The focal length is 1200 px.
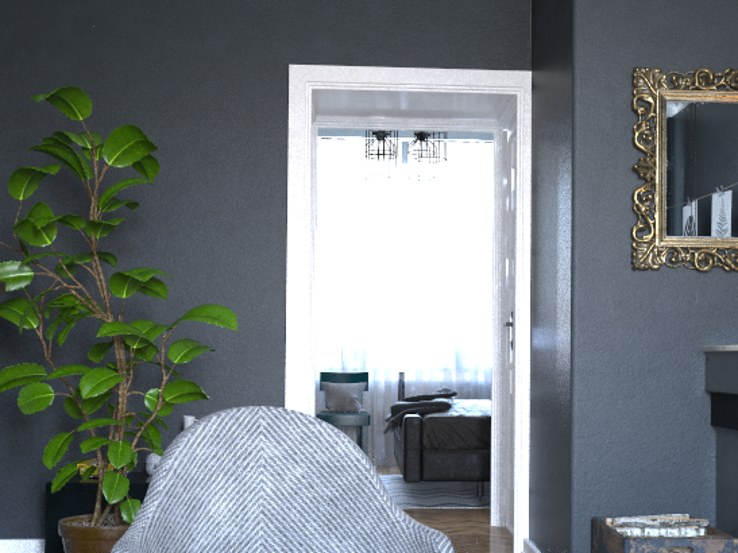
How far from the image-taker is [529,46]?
570 centimetres

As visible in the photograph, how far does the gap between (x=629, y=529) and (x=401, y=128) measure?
10.4ft

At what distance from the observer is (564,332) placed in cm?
463

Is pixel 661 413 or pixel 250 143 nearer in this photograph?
pixel 661 413

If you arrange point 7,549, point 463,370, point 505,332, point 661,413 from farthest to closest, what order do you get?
point 463,370, point 505,332, point 7,549, point 661,413

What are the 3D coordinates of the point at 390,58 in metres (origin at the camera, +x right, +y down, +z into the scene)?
(0.11, -1.02, 5.69)

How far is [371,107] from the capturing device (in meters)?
6.33

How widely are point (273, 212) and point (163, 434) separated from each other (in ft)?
3.76

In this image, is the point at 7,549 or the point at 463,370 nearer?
the point at 7,549

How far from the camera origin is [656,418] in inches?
175

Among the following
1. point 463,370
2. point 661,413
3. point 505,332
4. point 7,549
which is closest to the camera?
point 661,413

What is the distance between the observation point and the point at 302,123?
5631 millimetres

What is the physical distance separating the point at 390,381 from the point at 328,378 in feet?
1.72

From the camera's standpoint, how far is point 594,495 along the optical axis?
4434mm

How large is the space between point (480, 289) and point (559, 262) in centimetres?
539

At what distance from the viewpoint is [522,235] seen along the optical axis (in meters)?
5.61

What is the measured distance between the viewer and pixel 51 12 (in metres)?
5.69

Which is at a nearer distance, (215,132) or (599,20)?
(599,20)

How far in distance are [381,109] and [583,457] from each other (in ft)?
8.55

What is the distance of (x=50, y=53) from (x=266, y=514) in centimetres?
377

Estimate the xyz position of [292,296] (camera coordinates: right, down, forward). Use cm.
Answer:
(-35, 9, 558)

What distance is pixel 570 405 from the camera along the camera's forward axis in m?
4.48

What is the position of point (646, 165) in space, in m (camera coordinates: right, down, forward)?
(1.05, -0.42, 4.49)
